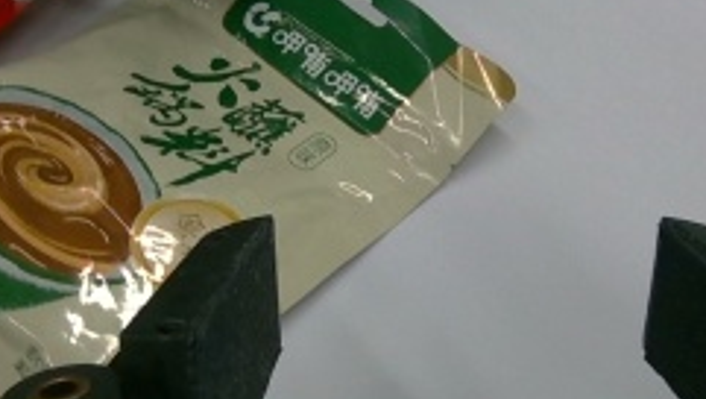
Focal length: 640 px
(1) Pick the nearer of the point at column 370, row 107 and the point at column 648, row 376.
Solution: point at column 648, row 376
(2) Which is the closer of the two, the sachet near column 153, row 145 or the point at column 364, row 385?
Solution: point at column 364, row 385
(3) Assess if the point at column 338, row 4 is at a larger distance from the camera than the point at column 124, row 388.
Solution: Yep.
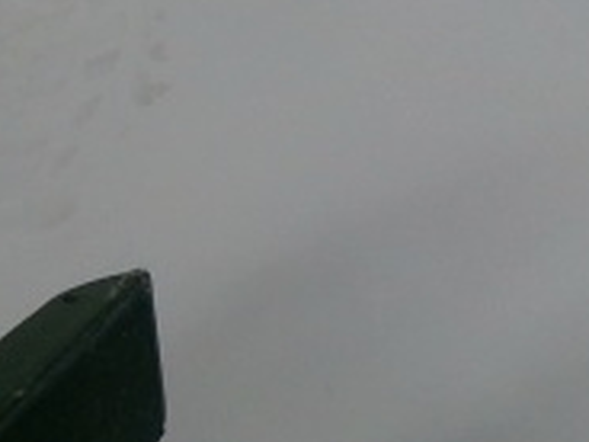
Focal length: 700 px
(4) Pick the nearer of the bare white covering near column 436, row 196 and the point at column 68, row 20.
Solution: bare white covering near column 436, row 196
(5) Which is the closer of the two, the point at column 238, row 401 or the point at column 40, row 264?
Solution: point at column 238, row 401
(6) Assess if the point at column 40, row 110 is at a larger distance from the camera than the point at column 273, row 222.
Solution: Yep.
